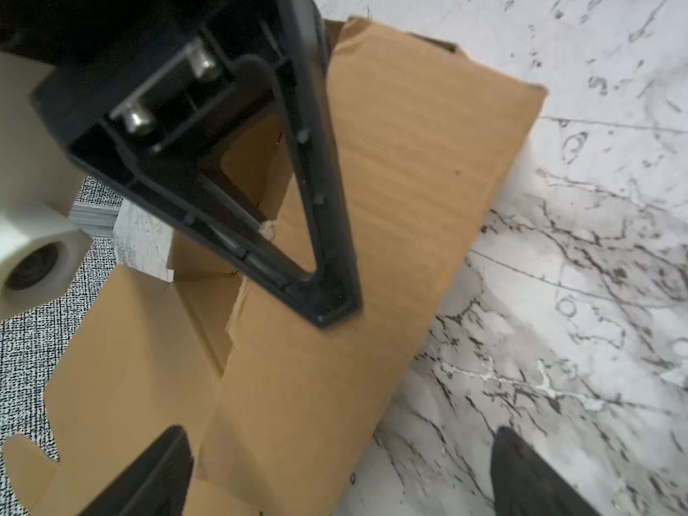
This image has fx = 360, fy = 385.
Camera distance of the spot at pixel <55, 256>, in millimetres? About 107 millimetres
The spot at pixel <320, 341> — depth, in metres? About 0.095 metres
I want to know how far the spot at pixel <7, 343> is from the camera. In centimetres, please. About 40.1 centimetres
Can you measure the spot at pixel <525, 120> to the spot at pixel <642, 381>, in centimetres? About 8.1 centimetres
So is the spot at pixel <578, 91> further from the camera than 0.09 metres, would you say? Yes
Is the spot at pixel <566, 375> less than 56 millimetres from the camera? No
